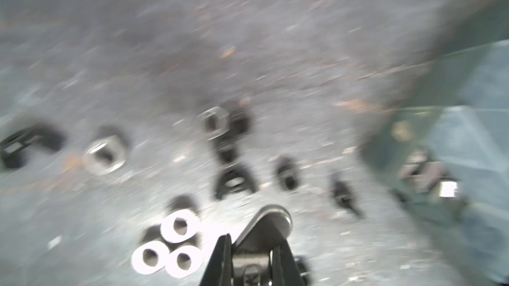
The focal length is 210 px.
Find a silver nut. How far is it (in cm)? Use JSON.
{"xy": [105, 155], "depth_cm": 15.9}
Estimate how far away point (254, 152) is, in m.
0.183
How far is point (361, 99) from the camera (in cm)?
20.1
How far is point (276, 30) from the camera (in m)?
0.180
